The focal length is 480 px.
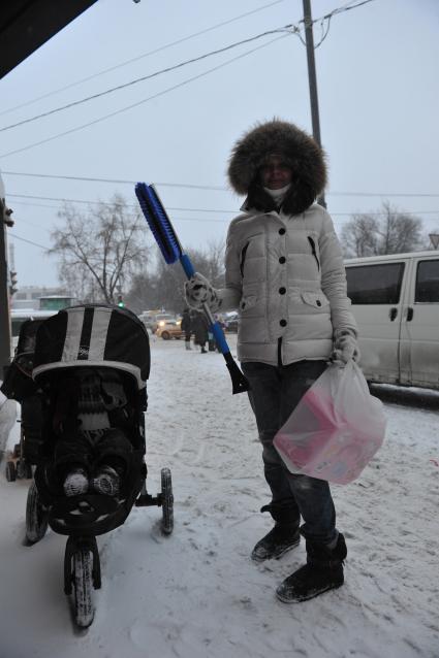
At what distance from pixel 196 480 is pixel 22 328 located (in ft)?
5.87

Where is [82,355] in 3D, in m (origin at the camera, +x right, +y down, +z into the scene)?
(-0.62, 0.12, 2.14)

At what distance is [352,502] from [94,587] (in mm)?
1920

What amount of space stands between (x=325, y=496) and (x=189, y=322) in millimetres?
15823

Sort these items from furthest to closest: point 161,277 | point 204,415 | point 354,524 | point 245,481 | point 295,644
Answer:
point 161,277 → point 204,415 → point 245,481 → point 354,524 → point 295,644

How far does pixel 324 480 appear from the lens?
2182mm

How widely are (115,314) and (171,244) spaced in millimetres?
780

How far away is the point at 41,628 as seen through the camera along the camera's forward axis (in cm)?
202

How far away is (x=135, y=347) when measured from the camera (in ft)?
7.51

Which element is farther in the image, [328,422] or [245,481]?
[245,481]

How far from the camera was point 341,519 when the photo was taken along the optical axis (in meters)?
3.09

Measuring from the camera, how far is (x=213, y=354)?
1572 centimetres

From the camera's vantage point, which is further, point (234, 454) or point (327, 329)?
point (234, 454)

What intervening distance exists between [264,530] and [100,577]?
1.06m

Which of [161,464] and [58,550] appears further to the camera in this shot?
[161,464]

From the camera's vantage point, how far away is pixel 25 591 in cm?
225

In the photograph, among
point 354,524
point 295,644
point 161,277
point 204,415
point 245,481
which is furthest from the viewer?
point 161,277

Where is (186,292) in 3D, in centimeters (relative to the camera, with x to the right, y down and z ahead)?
(-18, -20, 261)

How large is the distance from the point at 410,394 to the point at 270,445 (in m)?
5.64

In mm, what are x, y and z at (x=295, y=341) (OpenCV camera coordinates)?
(370, 63, 2311)

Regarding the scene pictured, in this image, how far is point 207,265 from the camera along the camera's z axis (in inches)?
2060

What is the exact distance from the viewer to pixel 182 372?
1107cm

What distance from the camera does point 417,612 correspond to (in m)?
2.15
